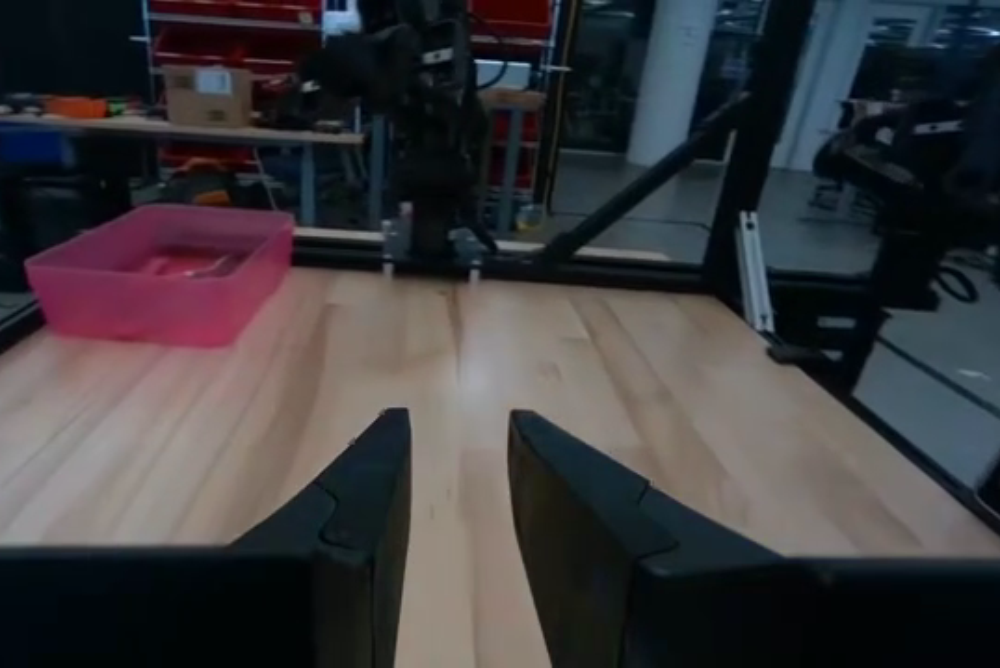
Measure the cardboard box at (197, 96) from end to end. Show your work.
Real size ≈ 35.4 cm
Opposite edges: (166, 95), (252, 99)
Apparent size = √((252 - 166)² + (99 - 95)²) = 86 px
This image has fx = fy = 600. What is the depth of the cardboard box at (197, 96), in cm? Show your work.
Depth = focal length · real size / apparent size = 600 · 35.4 / 86 = 247.0 cm
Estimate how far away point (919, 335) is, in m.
2.811
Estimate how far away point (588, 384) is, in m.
0.523
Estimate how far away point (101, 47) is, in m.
3.616
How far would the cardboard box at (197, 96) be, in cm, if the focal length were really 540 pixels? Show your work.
Depth = focal length · real size / apparent size = 540 · 35.4 / 86 = 222.3 cm
